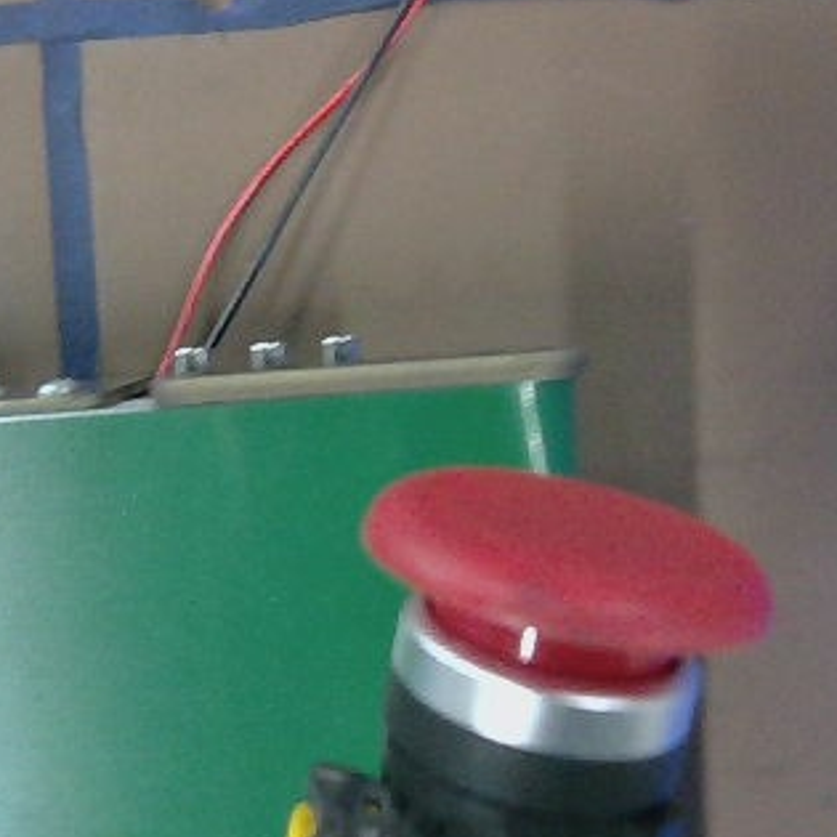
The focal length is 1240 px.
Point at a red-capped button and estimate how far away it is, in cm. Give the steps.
Position in the image: (591, 585)
Edges: (367, 516), (755, 637)
Span in pixels = √((755 - 367)² + (637 - 516)²) = 406 px
Real span ≈ 4.3 cm
Distance from the camera = focal length × real span / span in pixels = 1240 × 4.3 / 406 = 13.1 cm
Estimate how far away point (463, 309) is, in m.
0.301
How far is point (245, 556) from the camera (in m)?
0.242
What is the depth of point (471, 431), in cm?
23.6
